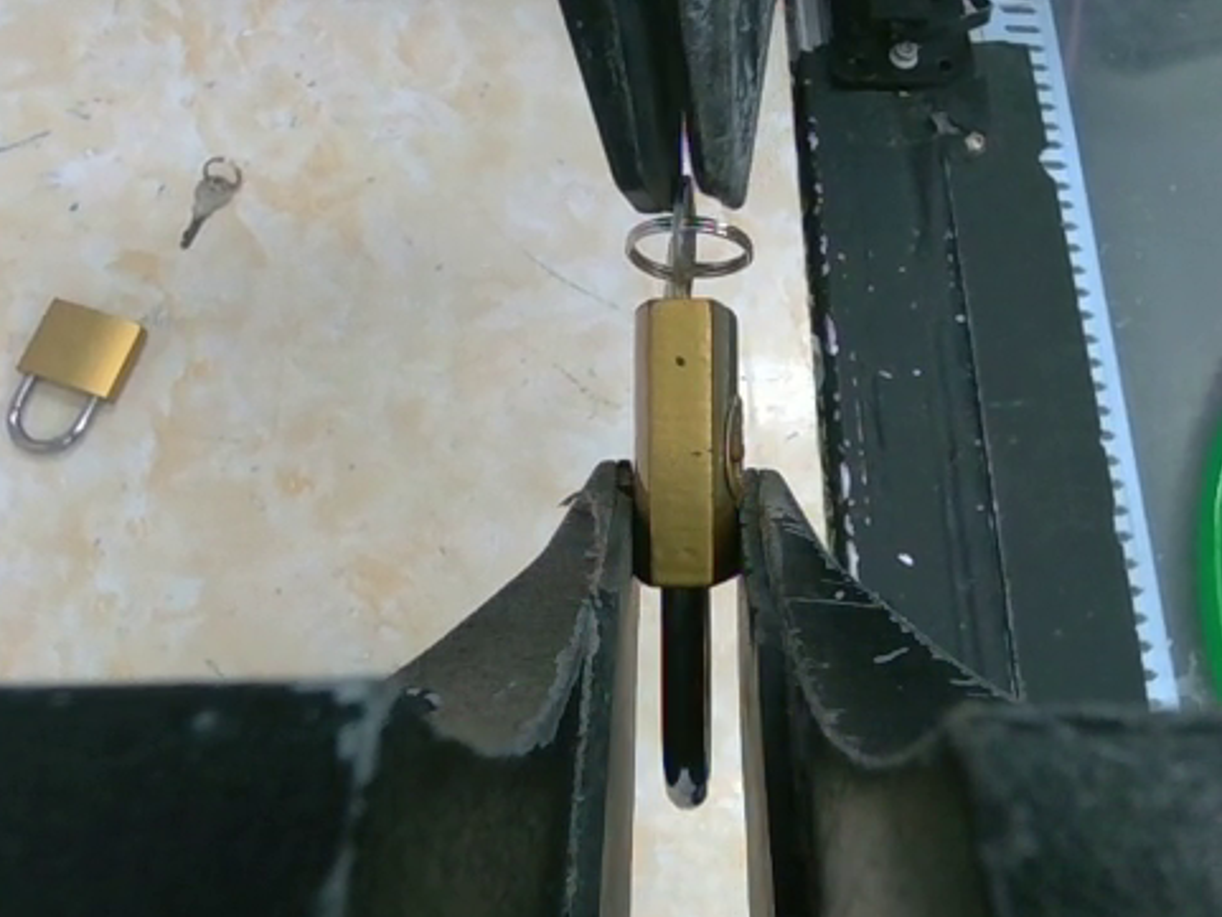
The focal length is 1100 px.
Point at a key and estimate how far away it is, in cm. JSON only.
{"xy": [219, 176], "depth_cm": 45.9}
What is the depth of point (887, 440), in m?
0.45
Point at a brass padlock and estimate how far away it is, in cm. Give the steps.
Position in the image: (85, 344)
Endpoints: (33, 450), (101, 313)
Apparent span = √((101 − 33)² + (450 − 313)²) = 153 px
Physical span ≈ 5.7 cm
Depth = focal length × physical span ÷ apparent span = 1100 × 5.7 ÷ 153 = 41.0 cm
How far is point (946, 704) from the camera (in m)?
0.07
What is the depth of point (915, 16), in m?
0.52
